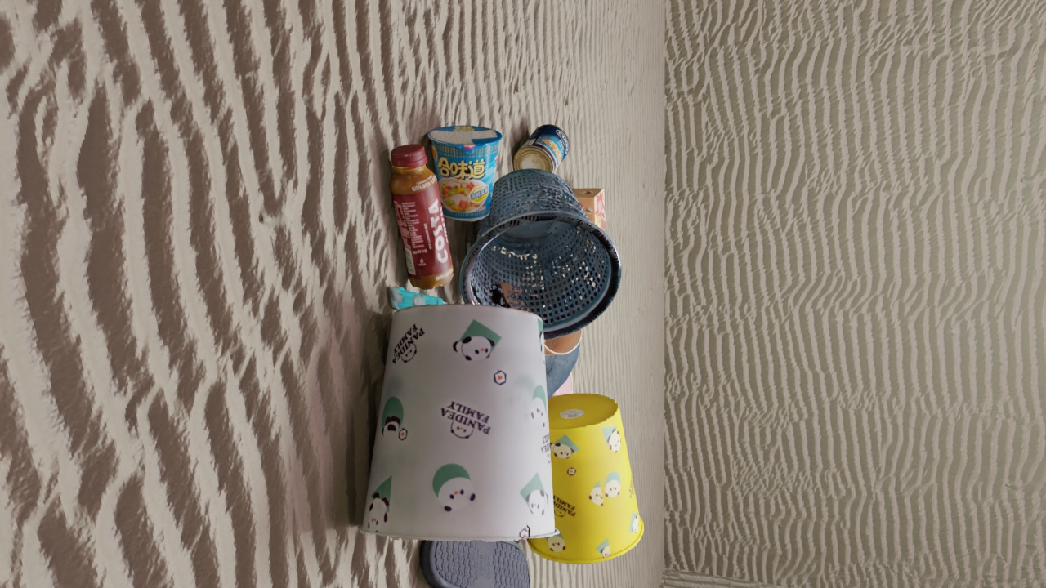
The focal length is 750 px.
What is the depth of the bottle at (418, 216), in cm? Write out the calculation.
Opposite edges: (407, 144), (432, 288)
True span ≈ 17.9 cm
Span in the image = √((432 − 407)² + (288 − 144)²) = 146 px
Distance from the camera = focal length × true span / span in the image = 750 × 17.9 / 146 = 92.0 cm
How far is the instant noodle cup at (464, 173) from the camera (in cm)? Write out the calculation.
Opposite edges: (466, 125), (466, 221)
True span ≈ 12.9 cm
Span in the image = 221 − 125 = 96 px
Distance from the camera = focal length × true span / span in the image = 750 × 12.9 / 96 = 100.8 cm
